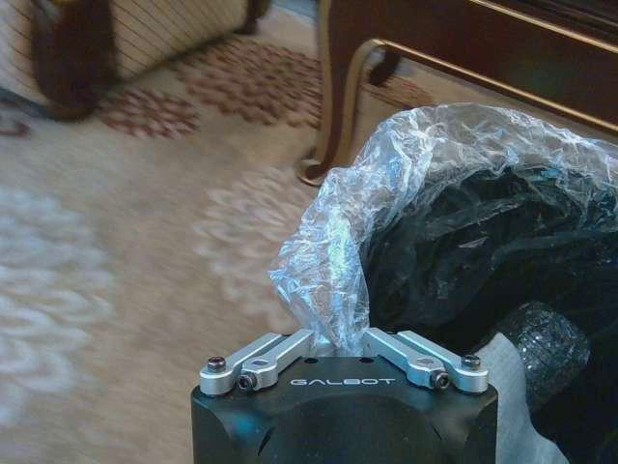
Guess how far the spot at pixel (x=182, y=60) is from the lens. (in centimetres) Tell me briefly.
Its depth is about 109.9 cm.
Guess how far the spot at pixel (x=148, y=174) is from the lens. (in centimetres) Tell me briefly.
Its depth is about 72.5 cm.
Guess how far the spot at pixel (x=342, y=20) is from the lens. (in centimetres) Tell me briefly.
Its depth is about 61.1 cm.
Guess how far the spot at pixel (x=7, y=242) is from the lens. (in centimetres) Tell me briefly.
Its depth is about 54.8 cm.
Guess how far the spot at pixel (x=254, y=184) is from the lens. (in centimetres) Tell me briefly.
Its depth is about 78.4 cm.
Guess how far the spot at pixel (x=251, y=55) is from the lens. (in centimetres) Tell me briefly.
Its depth is about 125.3 cm.
